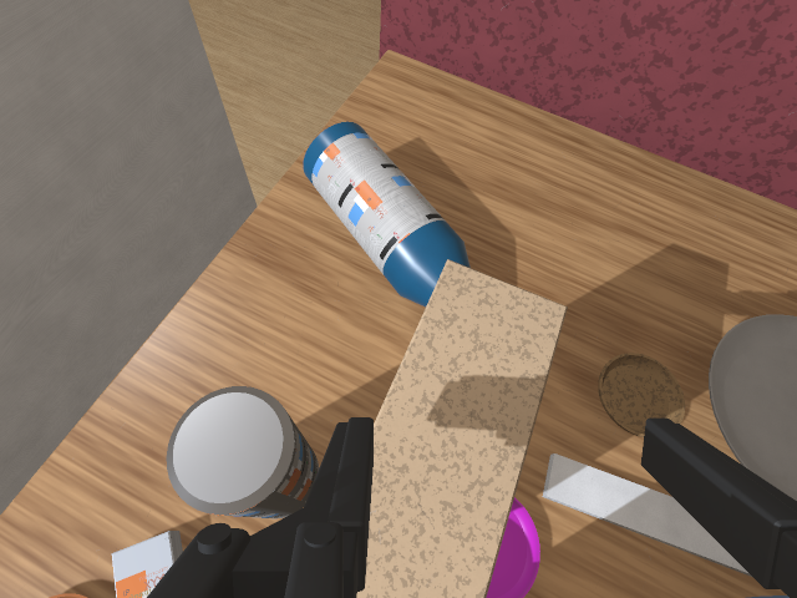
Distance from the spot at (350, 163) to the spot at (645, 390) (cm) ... 29.1 cm
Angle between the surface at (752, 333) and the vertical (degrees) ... 58°
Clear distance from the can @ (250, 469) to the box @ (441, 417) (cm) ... 3.0 cm
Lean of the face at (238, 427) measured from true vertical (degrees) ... 90°
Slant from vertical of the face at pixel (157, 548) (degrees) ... 90°
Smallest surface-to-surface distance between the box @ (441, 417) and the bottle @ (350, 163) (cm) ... 5.1 cm
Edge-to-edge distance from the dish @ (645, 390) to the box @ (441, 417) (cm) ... 10.9 cm
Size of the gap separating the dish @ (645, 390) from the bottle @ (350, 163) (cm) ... 9.2 cm
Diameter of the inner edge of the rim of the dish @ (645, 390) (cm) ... 6.1 cm
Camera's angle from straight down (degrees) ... 27°
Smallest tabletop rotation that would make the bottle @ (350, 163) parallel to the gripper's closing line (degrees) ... 54°
